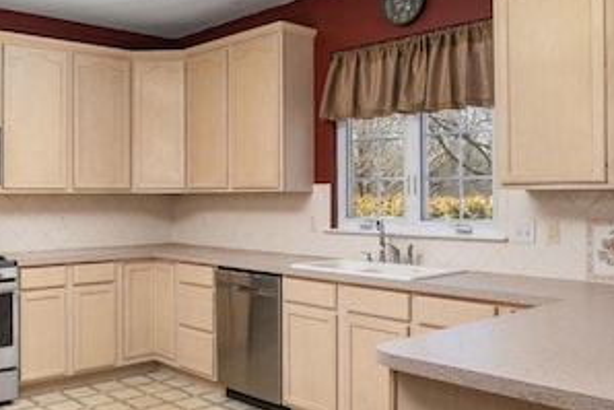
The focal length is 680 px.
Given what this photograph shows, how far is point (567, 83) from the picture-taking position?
9.75 ft

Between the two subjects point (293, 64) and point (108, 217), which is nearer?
point (293, 64)

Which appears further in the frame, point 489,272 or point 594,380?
point 489,272

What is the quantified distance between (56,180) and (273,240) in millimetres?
1557

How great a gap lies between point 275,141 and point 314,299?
1.14 metres

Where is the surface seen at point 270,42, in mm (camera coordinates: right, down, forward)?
(-242, -1029, 4355)

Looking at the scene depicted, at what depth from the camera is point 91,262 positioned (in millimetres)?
4443

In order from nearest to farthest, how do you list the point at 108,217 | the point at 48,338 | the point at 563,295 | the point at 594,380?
the point at 594,380 < the point at 563,295 < the point at 48,338 < the point at 108,217

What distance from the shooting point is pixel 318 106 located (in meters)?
4.51

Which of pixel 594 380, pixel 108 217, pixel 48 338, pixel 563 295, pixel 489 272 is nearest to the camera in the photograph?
pixel 594 380

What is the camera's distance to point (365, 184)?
4.31 metres

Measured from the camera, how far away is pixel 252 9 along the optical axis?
4852 millimetres

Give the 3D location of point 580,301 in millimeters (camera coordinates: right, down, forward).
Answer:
(1002, 364, 2658)

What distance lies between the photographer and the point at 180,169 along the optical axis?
4.96 m

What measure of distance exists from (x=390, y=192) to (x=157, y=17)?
222 cm

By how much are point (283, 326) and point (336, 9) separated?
201 centimetres

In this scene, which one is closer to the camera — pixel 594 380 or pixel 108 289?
pixel 594 380

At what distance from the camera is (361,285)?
3465mm

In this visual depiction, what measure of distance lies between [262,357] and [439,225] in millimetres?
1268

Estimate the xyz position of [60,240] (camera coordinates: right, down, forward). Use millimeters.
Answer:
(-1846, 262, 4909)

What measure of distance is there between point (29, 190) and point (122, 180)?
71cm

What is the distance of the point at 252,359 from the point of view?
13.3 feet

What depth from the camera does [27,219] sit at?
472 centimetres
